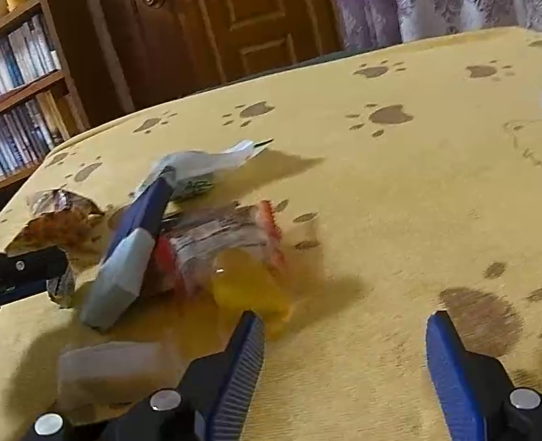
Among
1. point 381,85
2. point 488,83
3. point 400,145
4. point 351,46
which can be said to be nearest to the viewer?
point 400,145

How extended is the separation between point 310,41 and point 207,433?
1374mm

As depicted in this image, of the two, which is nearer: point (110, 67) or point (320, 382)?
point (320, 382)

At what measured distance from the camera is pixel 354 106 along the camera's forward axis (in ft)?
1.29

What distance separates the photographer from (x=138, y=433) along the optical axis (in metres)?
0.07

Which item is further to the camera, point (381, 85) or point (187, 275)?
point (381, 85)

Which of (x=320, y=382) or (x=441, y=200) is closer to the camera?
(x=320, y=382)

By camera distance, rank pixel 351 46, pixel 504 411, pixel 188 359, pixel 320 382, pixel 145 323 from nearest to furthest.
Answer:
pixel 504 411
pixel 320 382
pixel 188 359
pixel 145 323
pixel 351 46

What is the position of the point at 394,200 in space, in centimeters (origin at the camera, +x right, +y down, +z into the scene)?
(7.9, -1.3, 25.3)

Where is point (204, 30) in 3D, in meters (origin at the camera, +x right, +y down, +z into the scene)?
(-0.245, -0.637, 1.277)

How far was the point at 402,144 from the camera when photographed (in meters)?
0.30

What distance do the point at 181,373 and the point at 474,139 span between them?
0.856 feet

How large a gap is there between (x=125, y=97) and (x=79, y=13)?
1.212 feet

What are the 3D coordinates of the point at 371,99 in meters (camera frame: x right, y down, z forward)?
(0.100, -0.125, 0.398)

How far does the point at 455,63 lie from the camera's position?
0.43m

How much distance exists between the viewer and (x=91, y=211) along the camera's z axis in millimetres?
333

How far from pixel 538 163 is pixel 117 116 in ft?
4.63

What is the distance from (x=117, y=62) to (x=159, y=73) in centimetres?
17.2

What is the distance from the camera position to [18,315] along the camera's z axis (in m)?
0.28

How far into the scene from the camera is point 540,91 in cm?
31.9

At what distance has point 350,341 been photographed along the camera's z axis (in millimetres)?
179

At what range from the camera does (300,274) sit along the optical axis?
22.5 cm

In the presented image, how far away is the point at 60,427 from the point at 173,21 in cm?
142.4
